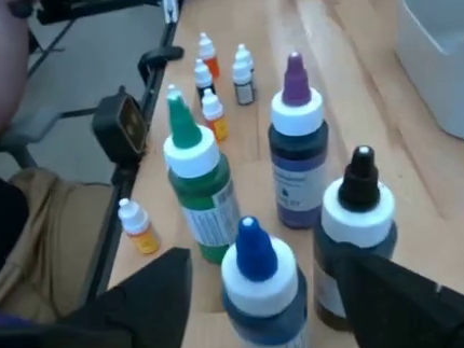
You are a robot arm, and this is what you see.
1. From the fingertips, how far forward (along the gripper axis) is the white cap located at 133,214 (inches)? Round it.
5 in.
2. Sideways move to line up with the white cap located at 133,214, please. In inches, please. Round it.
Left 3 in.
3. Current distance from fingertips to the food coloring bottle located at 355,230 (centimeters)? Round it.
4 cm.
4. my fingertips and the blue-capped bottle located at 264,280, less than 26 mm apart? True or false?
True.
